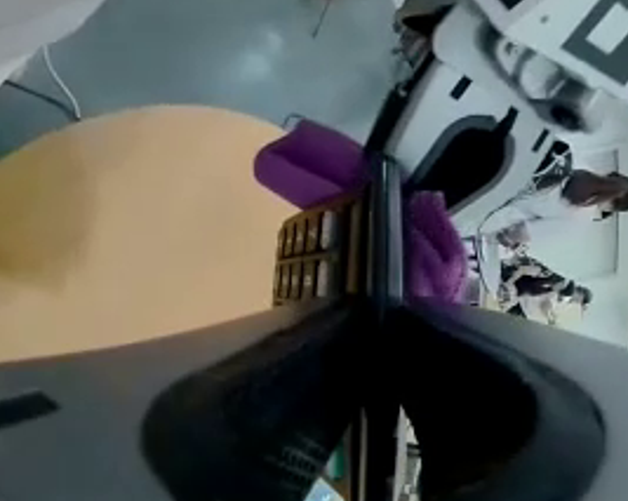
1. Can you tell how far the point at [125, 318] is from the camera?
40.3 centimeters or so.
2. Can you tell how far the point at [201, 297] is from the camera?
48.3 centimeters or so.
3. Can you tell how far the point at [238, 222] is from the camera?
53.0 centimeters or so.
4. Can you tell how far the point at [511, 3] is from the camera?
8.5 centimeters or so.
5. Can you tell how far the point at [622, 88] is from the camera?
9.9 centimeters or so.
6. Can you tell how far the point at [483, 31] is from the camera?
11.2 centimeters or so.
